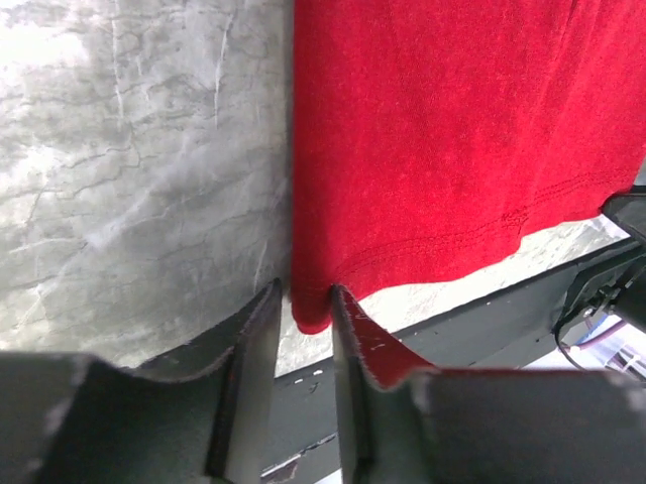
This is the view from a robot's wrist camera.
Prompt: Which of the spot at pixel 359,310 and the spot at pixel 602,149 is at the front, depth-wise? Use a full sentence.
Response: In this photo, of the spot at pixel 359,310 and the spot at pixel 602,149, the one closer to the camera is the spot at pixel 359,310.

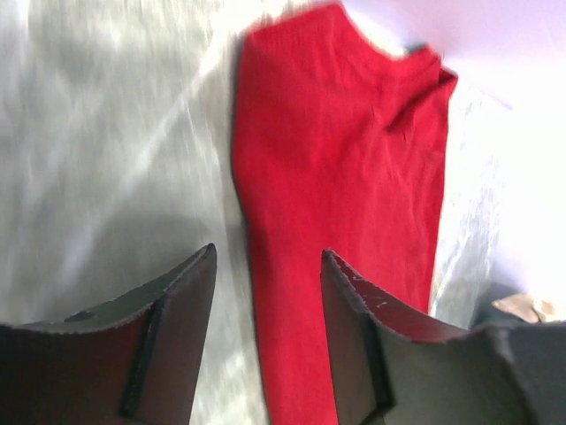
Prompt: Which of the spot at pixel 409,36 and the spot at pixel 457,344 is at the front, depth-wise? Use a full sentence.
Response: In this photo, of the spot at pixel 409,36 and the spot at pixel 457,344, the one closer to the camera is the spot at pixel 457,344.

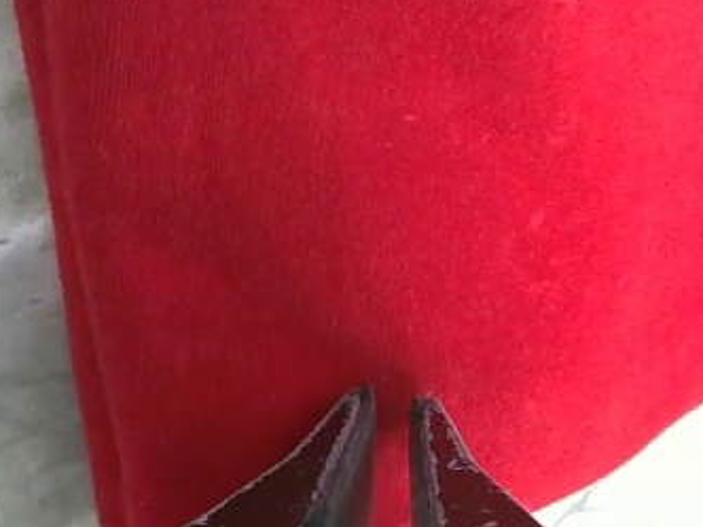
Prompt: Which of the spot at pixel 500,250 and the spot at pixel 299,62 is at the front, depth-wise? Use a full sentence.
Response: In this photo, of the spot at pixel 500,250 and the spot at pixel 299,62, the one closer to the camera is the spot at pixel 299,62.

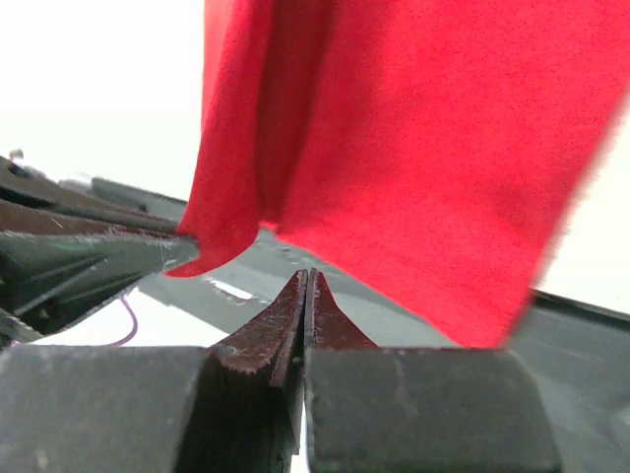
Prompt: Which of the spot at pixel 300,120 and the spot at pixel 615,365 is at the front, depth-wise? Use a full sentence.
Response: In this photo, of the spot at pixel 300,120 and the spot at pixel 615,365, the one closer to the camera is the spot at pixel 615,365.

